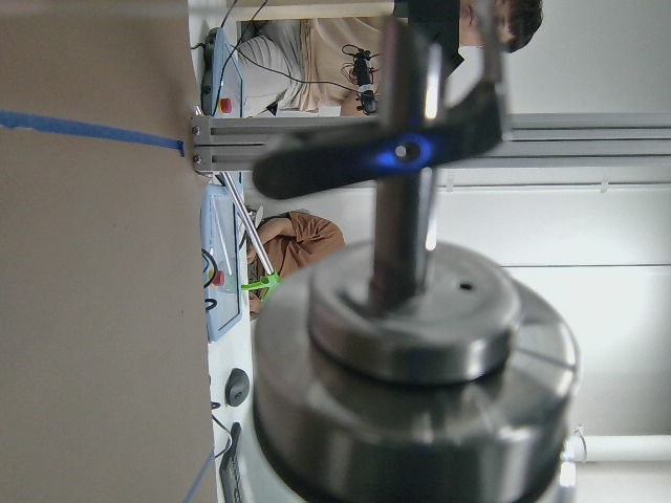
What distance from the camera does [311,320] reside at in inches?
6.29

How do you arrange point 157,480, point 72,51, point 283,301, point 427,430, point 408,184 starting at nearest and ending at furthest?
point 427,430, point 408,184, point 283,301, point 72,51, point 157,480

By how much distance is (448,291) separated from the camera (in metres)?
0.16

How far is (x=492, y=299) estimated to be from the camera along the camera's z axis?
0.16 metres

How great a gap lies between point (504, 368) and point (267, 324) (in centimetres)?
8.2

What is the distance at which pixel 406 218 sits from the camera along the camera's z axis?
0.16 meters

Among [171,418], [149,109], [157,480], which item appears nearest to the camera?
[157,480]

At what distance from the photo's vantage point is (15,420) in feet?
0.88

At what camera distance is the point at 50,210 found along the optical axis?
0.32 m

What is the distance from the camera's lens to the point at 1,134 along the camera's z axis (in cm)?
27.8

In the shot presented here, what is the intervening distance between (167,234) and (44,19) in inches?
9.61

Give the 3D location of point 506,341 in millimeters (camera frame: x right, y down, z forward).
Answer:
(51, 28, 146)

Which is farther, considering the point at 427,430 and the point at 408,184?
the point at 408,184

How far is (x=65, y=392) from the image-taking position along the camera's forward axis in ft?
1.03

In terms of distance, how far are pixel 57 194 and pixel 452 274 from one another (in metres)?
0.28

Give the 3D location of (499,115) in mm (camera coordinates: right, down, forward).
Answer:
(62, -51, 186)

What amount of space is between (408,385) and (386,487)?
28mm

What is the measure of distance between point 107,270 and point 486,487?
34.1 centimetres

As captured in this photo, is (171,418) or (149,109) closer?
(171,418)

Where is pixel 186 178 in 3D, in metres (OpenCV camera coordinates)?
(-0.190, -0.090, 0.610)

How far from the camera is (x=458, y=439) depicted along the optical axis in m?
0.13

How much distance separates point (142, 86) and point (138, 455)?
0.34m

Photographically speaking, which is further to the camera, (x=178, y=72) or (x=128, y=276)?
(x=178, y=72)
